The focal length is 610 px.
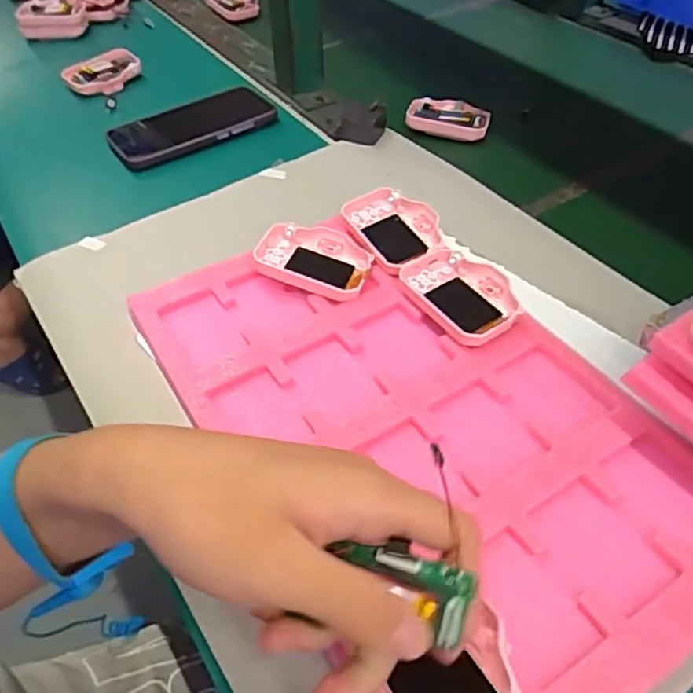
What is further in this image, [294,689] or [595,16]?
[595,16]

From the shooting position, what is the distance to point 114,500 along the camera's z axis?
23.1 centimetres

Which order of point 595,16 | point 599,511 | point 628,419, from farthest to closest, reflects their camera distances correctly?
1. point 595,16
2. point 628,419
3. point 599,511

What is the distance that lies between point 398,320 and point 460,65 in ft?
1.626

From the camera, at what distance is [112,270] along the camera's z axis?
1.675ft

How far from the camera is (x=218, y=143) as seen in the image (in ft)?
2.017

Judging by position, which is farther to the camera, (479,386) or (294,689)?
(479,386)

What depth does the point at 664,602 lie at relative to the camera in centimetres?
29.0

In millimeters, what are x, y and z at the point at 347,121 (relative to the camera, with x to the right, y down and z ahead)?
(1, -221, 599)

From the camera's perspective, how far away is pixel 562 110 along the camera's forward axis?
67.0 centimetres

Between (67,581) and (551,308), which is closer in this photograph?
(67,581)

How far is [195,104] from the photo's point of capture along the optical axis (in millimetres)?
647

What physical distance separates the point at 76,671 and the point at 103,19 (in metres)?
0.794

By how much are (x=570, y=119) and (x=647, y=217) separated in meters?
0.171

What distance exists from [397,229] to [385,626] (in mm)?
339

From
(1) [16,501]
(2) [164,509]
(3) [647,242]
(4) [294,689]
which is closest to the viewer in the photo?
(2) [164,509]

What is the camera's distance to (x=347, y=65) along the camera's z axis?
0.790 meters

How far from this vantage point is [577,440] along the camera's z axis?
0.356 meters

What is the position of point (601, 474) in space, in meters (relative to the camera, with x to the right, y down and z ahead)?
(0.142, 0.072, 0.340)

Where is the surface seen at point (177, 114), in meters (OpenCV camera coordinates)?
(-0.178, -0.244, 0.642)

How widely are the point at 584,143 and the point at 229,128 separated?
0.359 metres

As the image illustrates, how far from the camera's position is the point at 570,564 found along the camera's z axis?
308 mm

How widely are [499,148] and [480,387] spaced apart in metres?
0.342
